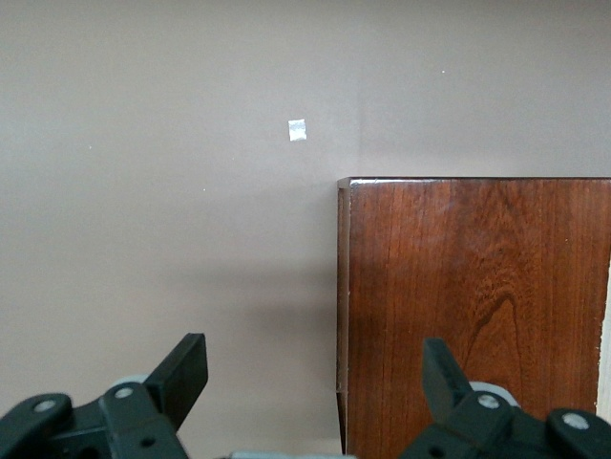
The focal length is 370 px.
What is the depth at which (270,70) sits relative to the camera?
0.54 metres

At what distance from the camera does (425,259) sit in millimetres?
358

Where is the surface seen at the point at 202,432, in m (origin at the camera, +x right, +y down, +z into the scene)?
(-0.174, 0.328, 0.606)

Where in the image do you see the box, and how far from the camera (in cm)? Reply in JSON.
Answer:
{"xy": [473, 307], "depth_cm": 36.3}

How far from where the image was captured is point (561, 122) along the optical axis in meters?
0.54

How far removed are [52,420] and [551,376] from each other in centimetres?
43.0

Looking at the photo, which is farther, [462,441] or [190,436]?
[190,436]

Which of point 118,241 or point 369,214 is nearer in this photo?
point 369,214

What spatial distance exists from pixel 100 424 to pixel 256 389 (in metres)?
0.54

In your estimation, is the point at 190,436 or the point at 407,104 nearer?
the point at 407,104

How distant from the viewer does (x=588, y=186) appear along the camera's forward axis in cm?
34.9

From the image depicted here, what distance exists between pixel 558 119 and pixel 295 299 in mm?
476

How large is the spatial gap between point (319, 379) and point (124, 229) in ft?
1.26

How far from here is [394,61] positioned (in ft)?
1.75

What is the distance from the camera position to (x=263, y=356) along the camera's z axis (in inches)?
23.17

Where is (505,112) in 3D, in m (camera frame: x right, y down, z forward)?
(0.291, -0.179, 0.542)

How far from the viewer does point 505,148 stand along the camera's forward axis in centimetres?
54.8

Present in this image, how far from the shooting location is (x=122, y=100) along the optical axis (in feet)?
1.78
